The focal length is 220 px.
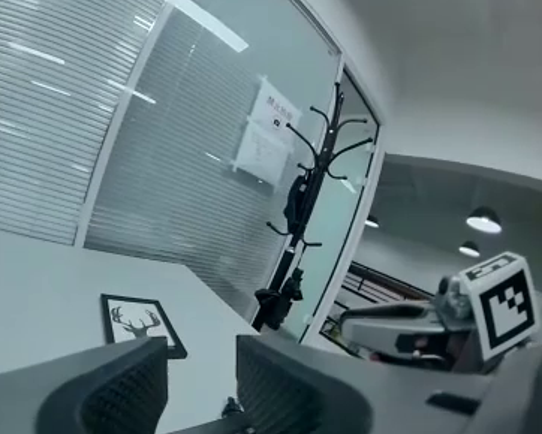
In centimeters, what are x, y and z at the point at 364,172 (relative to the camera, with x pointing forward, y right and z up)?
(207.9, 85.1, 39.0)

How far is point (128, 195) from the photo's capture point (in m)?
0.700

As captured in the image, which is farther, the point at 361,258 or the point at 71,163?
the point at 361,258

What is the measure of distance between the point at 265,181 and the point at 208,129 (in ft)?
1.343

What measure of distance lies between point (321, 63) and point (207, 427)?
1674 millimetres

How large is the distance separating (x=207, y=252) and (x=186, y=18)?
102.7cm

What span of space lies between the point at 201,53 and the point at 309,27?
81.1cm

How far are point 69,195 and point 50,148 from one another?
0.562 feet

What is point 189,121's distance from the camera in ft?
2.665

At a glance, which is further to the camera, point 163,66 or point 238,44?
point 238,44

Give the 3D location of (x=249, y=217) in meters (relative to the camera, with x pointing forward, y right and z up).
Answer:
(1.148, -0.107, -0.004)

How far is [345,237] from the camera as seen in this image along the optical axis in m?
2.059

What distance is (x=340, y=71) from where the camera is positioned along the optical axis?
144.3cm

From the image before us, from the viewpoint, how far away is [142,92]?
25.77 inches

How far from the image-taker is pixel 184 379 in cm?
31.5

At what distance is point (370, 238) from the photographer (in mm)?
5879

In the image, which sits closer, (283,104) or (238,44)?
(238,44)

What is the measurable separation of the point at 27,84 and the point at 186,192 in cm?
70.4

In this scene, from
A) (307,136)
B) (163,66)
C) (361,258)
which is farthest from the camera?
(361,258)

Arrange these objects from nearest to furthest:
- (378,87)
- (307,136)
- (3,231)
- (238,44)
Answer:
(3,231) → (238,44) → (307,136) → (378,87)

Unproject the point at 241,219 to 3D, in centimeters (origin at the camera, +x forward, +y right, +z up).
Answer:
(111.4, -14.1, -1.1)

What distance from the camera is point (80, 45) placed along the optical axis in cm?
45.0

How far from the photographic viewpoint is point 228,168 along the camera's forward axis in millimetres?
990
